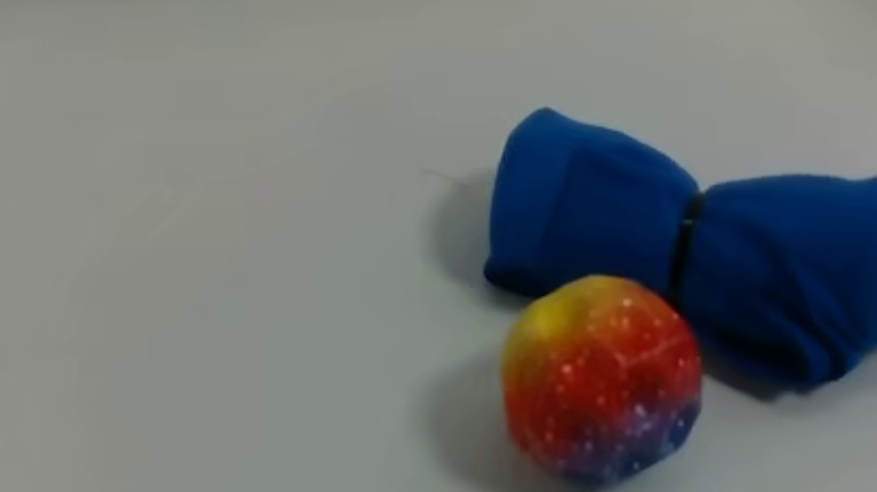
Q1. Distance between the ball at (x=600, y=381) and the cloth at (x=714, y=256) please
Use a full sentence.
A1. The direct distance between the ball at (x=600, y=381) and the cloth at (x=714, y=256) works out to 7.7 centimeters.

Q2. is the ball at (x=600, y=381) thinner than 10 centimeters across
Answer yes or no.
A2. yes

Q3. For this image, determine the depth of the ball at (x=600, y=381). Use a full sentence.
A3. The ball at (x=600, y=381) appears at a camera distance of 39.1 centimeters.

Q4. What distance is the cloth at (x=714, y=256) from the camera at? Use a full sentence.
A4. The cloth at (x=714, y=256) has a depth from the camera of 43.9 centimeters.

